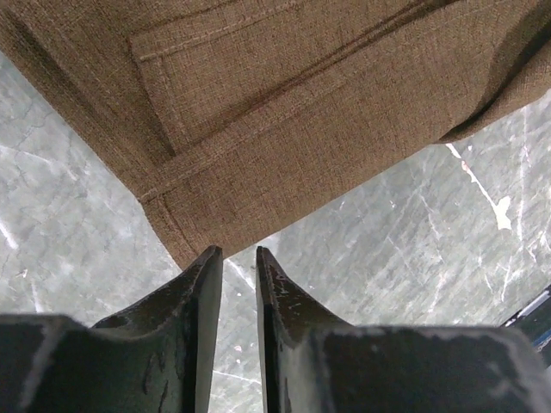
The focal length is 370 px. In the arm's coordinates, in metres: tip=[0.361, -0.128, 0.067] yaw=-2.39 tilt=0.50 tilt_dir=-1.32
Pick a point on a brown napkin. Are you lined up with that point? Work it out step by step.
Brown napkin: pixel (244, 103)
Going straight down, the gripper lands at: (223, 215)
Error right in the image ≈ 0.013 m
Error up in the image ≈ 0.051 m
Image right, in the arm's axes = (cos(yaw), sin(yaw)) = (cos(-2.39), sin(-2.39)) = (-0.731, -0.683)
Image up, in the arm's axes = (-sin(yaw), cos(yaw)) = (0.683, -0.731)
Move = error right · image right + error up · image up = 0.013 · (-0.731, -0.683) + 0.051 · (0.683, -0.731) = (0.025, -0.046) m
Goal = tip + move = (0.361, -0.128) + (0.025, -0.046) = (0.386, -0.174) m
Distance to move = √(0.025² + (-0.046)²) = 0.052 m
Lined up (within 0.02 m)? 0.052 ≥ 0.02, so no
